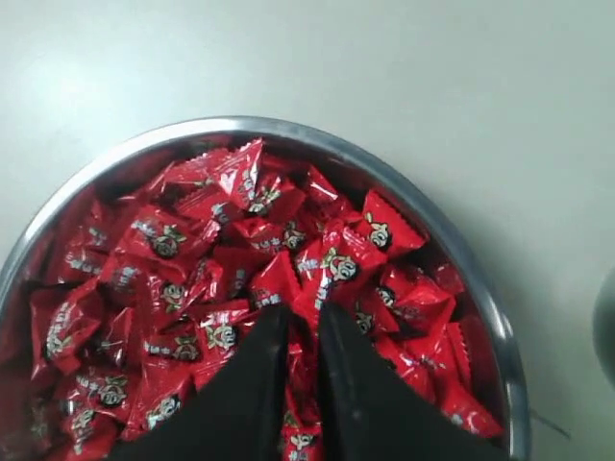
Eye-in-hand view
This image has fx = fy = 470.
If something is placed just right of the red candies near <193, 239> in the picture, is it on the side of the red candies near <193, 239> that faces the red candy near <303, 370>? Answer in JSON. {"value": "yes"}
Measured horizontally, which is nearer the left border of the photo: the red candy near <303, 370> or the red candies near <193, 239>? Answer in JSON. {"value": "the red candies"}
